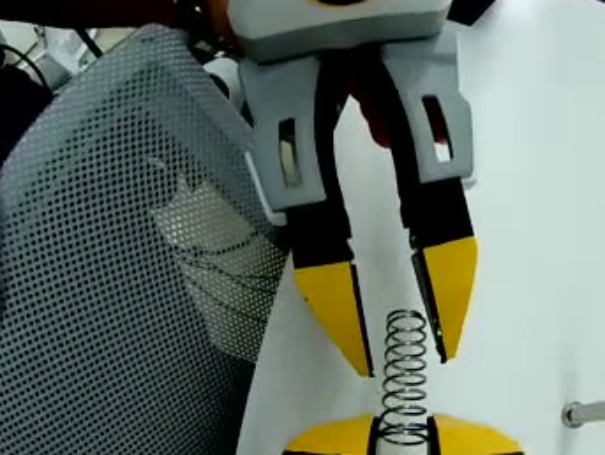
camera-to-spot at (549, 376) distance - 16.9 cm
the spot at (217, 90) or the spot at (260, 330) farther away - the spot at (260, 330)
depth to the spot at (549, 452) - 14.7 cm
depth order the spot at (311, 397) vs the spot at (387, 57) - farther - the spot at (311, 397)
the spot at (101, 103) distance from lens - 16.5 cm
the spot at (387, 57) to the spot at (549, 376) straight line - 19.4 cm
